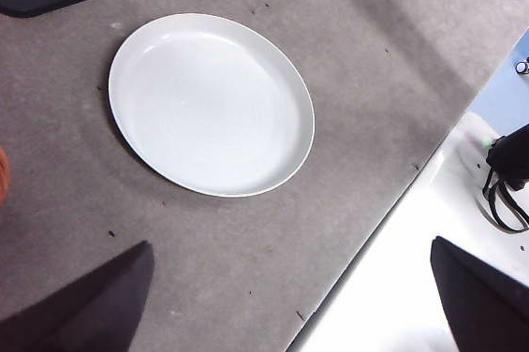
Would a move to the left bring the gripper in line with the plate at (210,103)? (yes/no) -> yes
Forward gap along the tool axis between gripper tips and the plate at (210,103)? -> around 278 millimetres
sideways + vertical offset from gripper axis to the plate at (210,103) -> left by 78 millimetres / down by 28 millimetres
